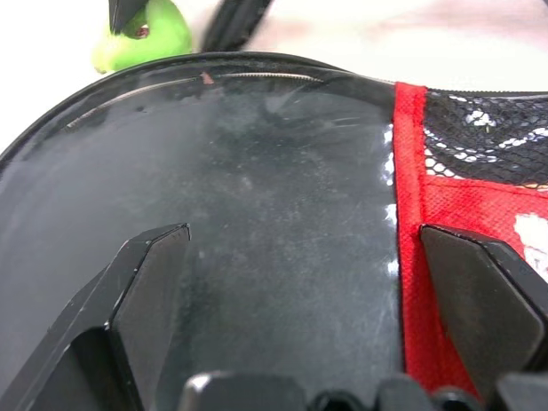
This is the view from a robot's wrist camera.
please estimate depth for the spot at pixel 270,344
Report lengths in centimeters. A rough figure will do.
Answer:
10 centimeters
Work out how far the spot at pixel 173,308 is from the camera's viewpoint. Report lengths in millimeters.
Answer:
91 millimeters
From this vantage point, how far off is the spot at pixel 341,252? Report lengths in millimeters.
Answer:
111 millimeters
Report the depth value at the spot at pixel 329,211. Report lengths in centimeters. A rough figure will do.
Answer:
12 centimeters
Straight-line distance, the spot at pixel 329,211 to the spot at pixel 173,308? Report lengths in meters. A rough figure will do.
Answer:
0.06 meters
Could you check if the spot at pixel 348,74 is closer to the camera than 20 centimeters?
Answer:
yes
